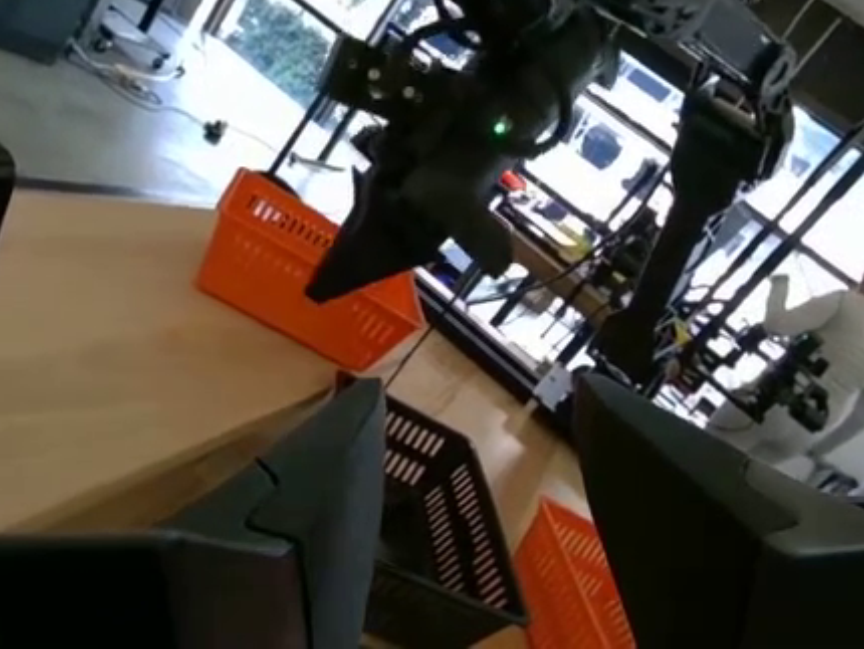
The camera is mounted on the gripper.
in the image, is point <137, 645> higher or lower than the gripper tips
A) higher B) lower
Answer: B
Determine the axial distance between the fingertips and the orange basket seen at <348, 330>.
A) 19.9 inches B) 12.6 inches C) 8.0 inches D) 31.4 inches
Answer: B
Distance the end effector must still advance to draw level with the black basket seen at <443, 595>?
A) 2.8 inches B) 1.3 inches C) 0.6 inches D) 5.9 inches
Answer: D
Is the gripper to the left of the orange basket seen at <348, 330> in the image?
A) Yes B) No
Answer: B
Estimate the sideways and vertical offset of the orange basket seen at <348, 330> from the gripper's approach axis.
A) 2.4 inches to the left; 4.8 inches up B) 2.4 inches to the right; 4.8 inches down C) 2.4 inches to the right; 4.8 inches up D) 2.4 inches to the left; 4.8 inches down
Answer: D
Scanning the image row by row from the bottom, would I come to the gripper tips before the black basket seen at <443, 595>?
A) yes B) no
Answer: B
